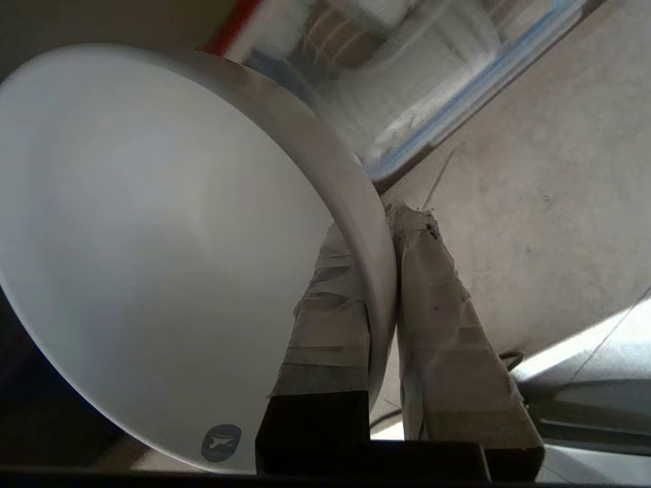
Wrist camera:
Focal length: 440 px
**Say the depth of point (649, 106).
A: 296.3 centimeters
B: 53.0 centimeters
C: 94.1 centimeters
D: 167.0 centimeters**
B

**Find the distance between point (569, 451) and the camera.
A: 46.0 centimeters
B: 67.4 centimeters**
A

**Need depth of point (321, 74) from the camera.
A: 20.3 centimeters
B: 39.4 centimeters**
B

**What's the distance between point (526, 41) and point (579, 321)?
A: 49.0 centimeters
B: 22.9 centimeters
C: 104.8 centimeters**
A

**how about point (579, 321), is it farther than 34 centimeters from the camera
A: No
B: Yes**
B

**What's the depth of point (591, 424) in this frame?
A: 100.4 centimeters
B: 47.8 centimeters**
B

